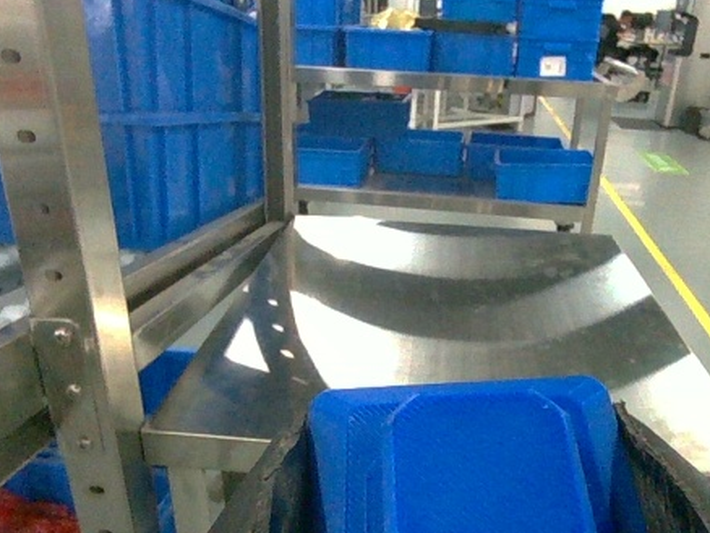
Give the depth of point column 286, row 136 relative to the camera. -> Estimated at 1.084 meters.
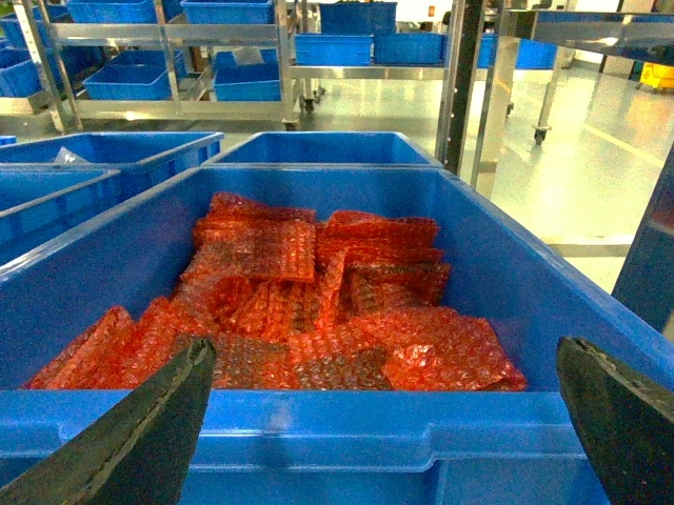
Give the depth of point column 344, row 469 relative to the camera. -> Estimated at 0.147 meters.
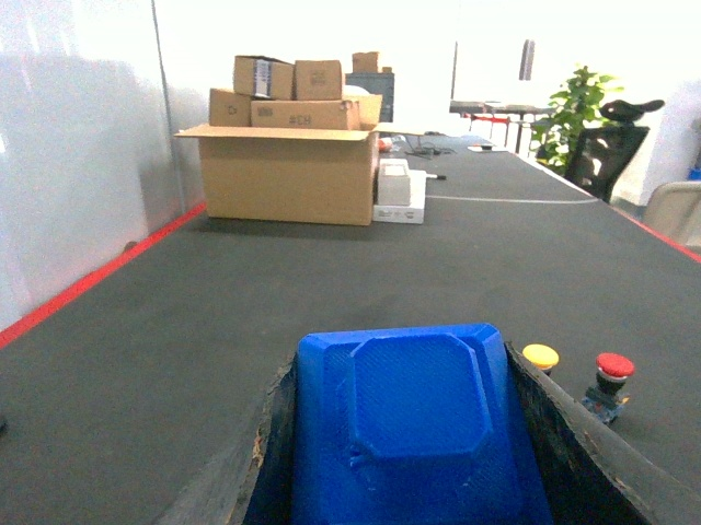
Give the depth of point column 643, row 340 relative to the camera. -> Estimated at 0.697 meters.
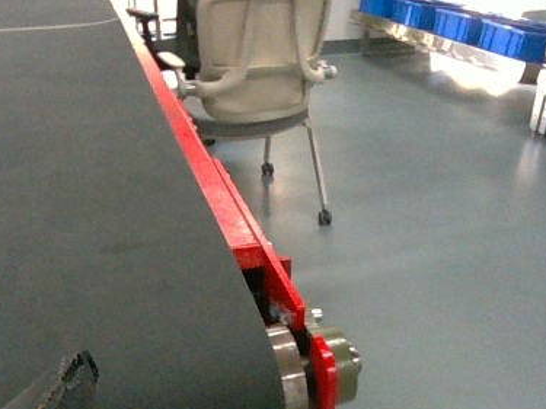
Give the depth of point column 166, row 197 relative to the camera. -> Estimated at 0.667 meters.
